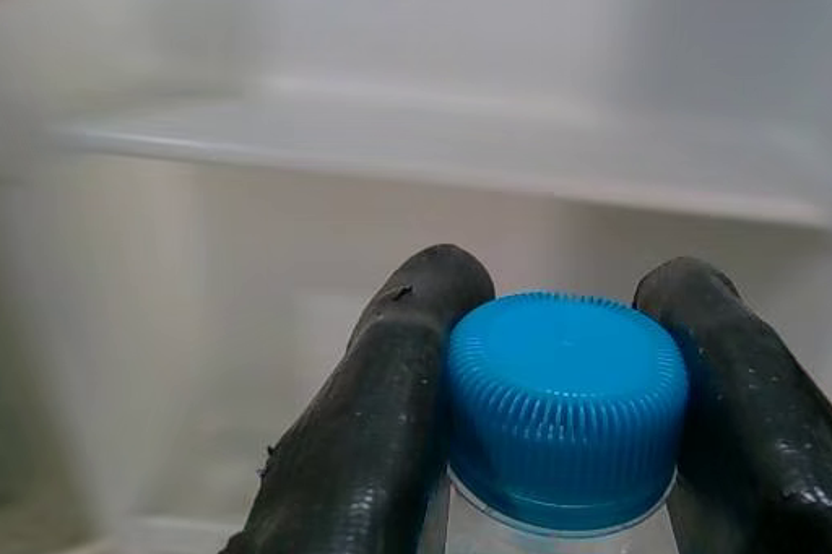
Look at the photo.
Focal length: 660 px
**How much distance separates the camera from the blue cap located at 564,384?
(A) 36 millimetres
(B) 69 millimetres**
B

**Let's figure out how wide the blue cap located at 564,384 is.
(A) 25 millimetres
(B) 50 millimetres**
A

